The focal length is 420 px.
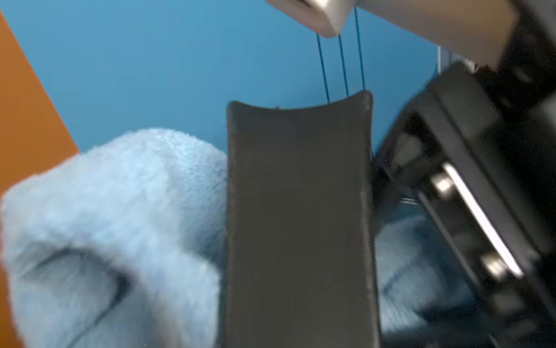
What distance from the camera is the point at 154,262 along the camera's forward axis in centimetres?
10.9

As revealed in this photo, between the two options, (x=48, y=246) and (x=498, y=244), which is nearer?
(x=498, y=244)

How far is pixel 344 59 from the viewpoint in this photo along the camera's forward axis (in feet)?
2.040

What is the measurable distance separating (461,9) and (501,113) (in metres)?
0.027

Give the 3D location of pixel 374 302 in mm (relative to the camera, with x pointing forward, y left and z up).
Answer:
(77, -18, -23)

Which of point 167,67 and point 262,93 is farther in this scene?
point 262,93

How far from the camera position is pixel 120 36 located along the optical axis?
0.441 metres

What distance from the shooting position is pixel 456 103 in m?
0.098

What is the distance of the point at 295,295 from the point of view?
7.9 cm

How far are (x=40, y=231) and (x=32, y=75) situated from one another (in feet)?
1.130

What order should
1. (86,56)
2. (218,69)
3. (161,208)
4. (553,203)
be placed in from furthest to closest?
(218,69) > (86,56) > (161,208) > (553,203)

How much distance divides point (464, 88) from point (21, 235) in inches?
4.45

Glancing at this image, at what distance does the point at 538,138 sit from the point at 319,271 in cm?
4.6

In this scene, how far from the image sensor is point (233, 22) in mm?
507

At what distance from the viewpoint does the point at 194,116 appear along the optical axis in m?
0.506

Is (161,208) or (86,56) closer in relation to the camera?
(161,208)

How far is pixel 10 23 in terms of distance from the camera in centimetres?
38.8

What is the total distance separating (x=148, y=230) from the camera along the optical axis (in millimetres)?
115

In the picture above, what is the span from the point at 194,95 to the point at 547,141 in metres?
0.456

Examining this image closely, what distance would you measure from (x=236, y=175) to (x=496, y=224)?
5.8cm

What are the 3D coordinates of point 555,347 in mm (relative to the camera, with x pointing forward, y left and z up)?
(86, -62, -36)

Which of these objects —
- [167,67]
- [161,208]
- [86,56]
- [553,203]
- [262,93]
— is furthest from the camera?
[262,93]

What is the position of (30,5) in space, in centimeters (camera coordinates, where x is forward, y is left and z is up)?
(39.3, 20.5, 12.8)
